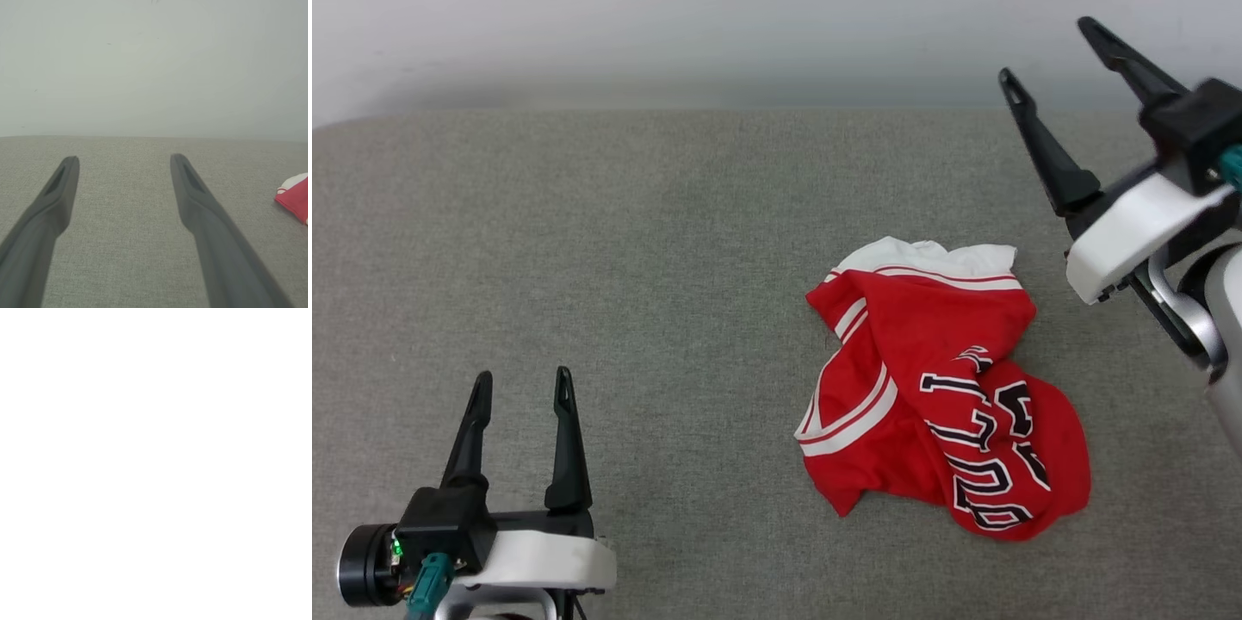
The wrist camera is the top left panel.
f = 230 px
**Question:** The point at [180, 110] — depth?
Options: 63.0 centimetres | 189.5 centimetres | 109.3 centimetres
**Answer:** 63.0 centimetres

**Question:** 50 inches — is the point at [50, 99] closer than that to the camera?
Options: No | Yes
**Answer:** Yes

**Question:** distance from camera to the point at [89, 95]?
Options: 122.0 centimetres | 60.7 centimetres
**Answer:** 60.7 centimetres

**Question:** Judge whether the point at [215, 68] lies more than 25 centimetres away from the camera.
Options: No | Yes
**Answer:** Yes

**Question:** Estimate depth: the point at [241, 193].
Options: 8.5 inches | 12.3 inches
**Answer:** 12.3 inches

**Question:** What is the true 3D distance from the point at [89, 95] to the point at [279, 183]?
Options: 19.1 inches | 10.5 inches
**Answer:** 19.1 inches

